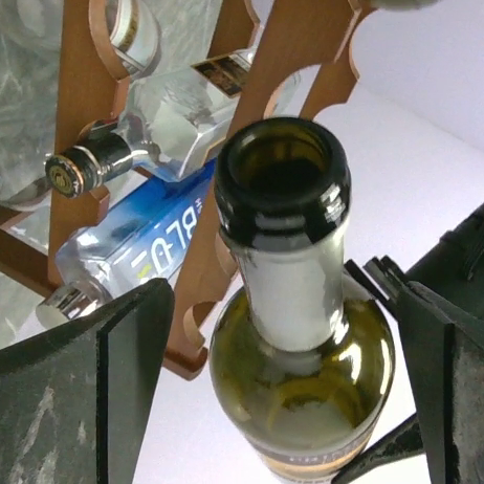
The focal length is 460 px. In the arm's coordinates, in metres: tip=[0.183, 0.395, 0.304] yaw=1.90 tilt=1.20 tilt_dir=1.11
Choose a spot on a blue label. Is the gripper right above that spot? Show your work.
Blue label: at (153, 249)
Spot straight below the gripper: left of the image
Gap right in the image ~ -0.057 m (measured in the arm's xy plane; from this camera angle, the point appears right of the landing spot)
Gap up in the image ~ -0.216 m
Image right, in the arm's axes = (cos(yaw), sin(yaw)) = (cos(1.90), sin(1.90)) = (-0.323, 0.946)
Image up, in the arm's axes = (-sin(yaw), cos(yaw)) = (-0.946, -0.323)
Move = gap right * image right + gap up * image up = -0.057 * (-0.323, 0.946) + (-0.216) * (-0.946, -0.323) = (0.223, 0.016) m
Target = tip + move = (0.183, 0.395) + (0.223, 0.016) = (0.406, 0.411) m
Distance to move = sqrt(0.223**2 + 0.016**2) = 0.224 m
Lined up (within 0.02 m)? 0.224 >= 0.02, so no
